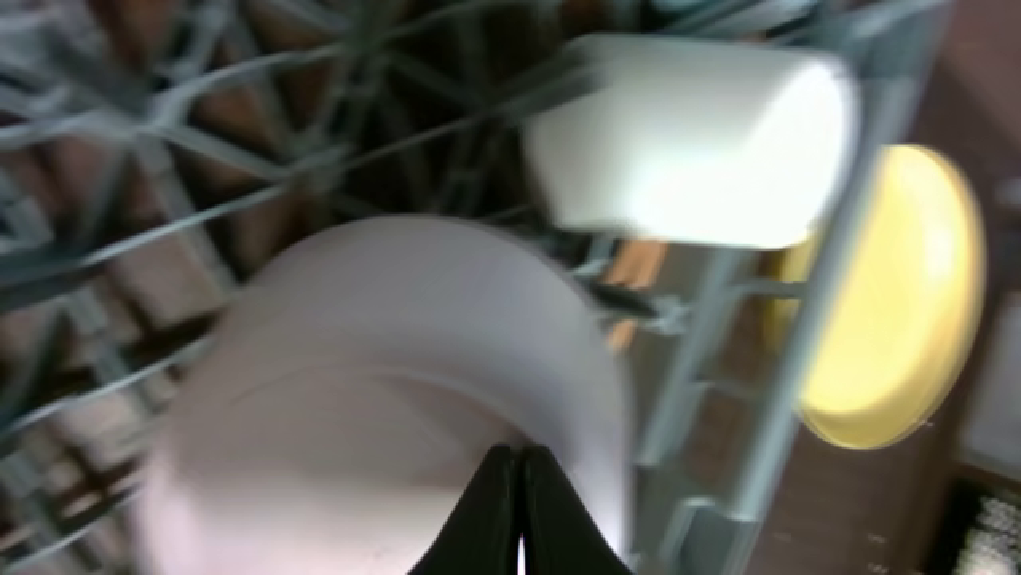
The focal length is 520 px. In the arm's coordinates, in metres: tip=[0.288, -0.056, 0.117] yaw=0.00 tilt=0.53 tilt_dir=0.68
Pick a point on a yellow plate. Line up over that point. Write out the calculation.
Yellow plate: pixel (898, 334)
Where the gripper would land: (382, 334)
Error right in the image ≈ 0.350 m
Error up in the image ≈ -0.029 m
Image right, in the arm's axes = (cos(yaw), sin(yaw)) = (cos(0.00), sin(0.00)) = (1.000, 0.000)
Image up, in the arm's axes = (-sin(yaw), cos(yaw)) = (0.000, 1.000)
Move = error right × image right + error up × image up = 0.350 × (1.000, 0.000) + (-0.029) × (0.000, 1.000) = (0.350, -0.029) m
Target = tip + move = (0.288, -0.056) + (0.350, -0.029) = (0.638, -0.085) m
Distance to move = √(0.350² + (-0.029)²) = 0.351 m
Already lined up (within 0.02 m)? 0.351 ≥ 0.02, so no
